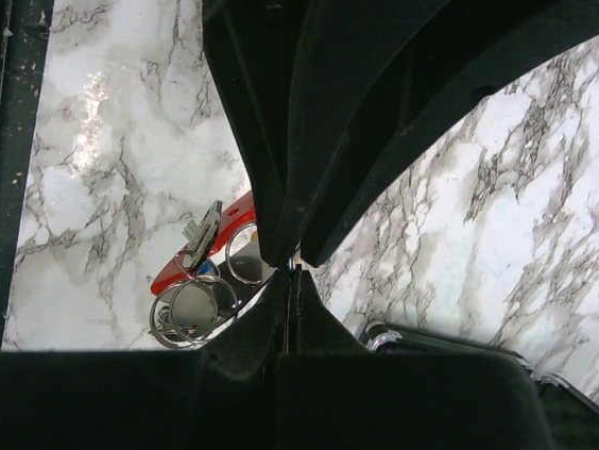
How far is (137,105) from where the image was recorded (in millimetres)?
317

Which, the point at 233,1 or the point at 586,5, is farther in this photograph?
the point at 233,1

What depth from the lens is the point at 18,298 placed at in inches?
14.37

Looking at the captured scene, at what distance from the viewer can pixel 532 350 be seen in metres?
0.494

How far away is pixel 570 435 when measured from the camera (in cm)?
43.9

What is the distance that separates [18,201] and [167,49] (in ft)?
0.562

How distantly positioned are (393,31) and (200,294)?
0.353 ft

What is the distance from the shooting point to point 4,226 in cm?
34.3

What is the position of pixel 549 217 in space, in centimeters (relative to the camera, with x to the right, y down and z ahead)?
(25.7, -0.8, 41.8)

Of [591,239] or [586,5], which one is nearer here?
[586,5]

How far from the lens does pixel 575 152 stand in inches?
15.44

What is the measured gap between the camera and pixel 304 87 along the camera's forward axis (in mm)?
80

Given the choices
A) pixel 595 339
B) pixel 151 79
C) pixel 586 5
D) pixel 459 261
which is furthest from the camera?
pixel 595 339

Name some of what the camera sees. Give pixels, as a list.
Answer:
- red-crescent metal keyring (197, 296)

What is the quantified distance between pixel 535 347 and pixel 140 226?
46.5cm

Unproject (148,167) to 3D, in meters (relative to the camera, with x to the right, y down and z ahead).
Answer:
(-0.121, -0.046, 0.337)

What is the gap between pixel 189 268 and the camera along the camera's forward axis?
15.3 cm
